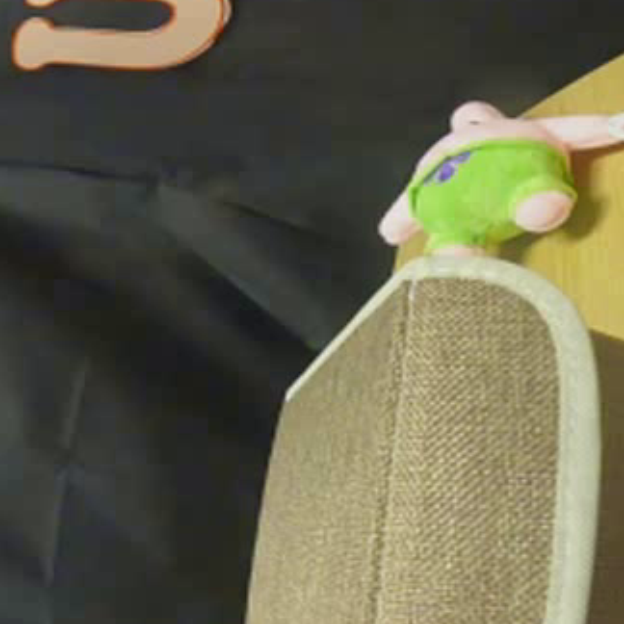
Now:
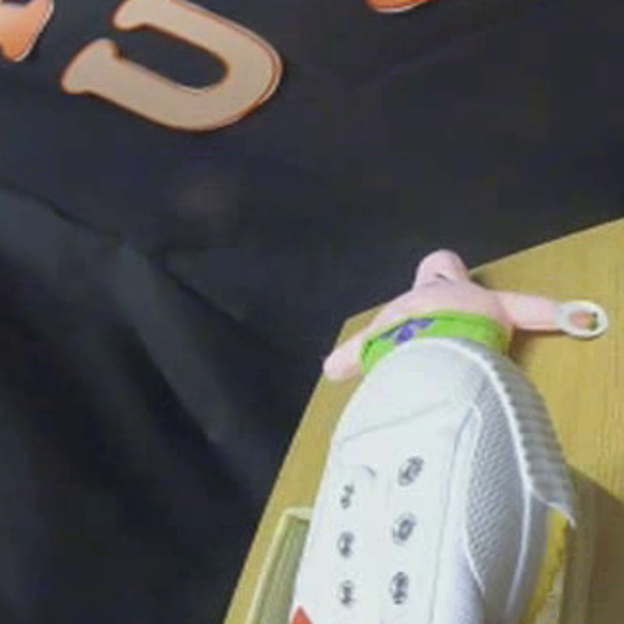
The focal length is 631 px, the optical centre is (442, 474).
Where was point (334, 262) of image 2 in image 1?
[382, 154]
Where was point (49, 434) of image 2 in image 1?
[143, 377]
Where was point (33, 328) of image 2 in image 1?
[96, 283]
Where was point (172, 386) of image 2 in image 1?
[253, 301]
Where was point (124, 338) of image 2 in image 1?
[190, 268]
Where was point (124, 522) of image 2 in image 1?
[242, 444]
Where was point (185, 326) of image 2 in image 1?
[248, 241]
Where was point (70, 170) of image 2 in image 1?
[77, 129]
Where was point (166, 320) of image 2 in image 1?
[226, 240]
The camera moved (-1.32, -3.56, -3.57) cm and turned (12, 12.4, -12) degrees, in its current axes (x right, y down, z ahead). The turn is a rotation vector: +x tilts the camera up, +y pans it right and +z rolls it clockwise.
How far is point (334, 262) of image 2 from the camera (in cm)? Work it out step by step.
Same point in image 1: (382, 154)
Lens distortion: too large to triangulate
Depth by eye ~ 83.7 cm
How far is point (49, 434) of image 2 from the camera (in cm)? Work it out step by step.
Same point in image 1: (143, 377)
Lens distortion: too large to triangulate
Depth by eye ~ 81.3 cm
